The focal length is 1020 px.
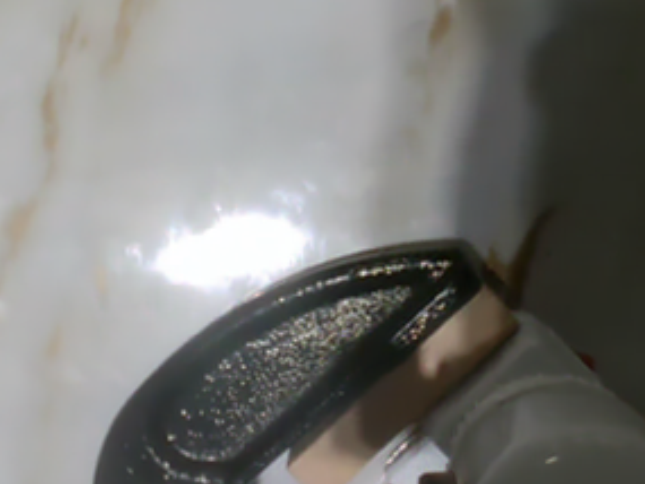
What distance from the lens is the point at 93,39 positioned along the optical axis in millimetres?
302

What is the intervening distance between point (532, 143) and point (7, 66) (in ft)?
0.50

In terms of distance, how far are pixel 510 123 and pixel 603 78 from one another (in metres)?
0.03

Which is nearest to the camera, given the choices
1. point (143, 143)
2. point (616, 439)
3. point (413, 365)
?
point (616, 439)

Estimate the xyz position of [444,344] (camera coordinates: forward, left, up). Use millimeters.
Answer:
(280, -34, -28)

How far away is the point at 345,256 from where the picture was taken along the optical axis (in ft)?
0.98

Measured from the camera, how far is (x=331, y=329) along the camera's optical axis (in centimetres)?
28.7

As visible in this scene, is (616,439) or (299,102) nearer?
(616,439)

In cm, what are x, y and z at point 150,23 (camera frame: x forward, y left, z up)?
(30.1, 4.9, 6.3)

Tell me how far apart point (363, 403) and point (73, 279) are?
3.66 inches

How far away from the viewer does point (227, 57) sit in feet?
0.99

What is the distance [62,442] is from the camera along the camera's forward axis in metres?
0.31

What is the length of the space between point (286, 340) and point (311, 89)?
74 millimetres

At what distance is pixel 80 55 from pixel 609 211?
161 millimetres

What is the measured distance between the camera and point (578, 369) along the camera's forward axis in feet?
0.81

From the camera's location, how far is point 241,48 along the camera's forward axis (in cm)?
30.1

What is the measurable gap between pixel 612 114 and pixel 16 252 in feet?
0.59

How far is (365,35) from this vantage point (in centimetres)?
29.9

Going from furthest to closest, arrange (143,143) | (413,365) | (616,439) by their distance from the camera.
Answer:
(143,143)
(413,365)
(616,439)

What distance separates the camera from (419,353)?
0.923ft

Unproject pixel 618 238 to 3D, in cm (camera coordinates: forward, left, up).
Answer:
(29.9, -8.8, 0.1)

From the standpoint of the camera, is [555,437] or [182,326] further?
[182,326]

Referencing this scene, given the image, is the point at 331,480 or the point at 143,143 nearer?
the point at 331,480
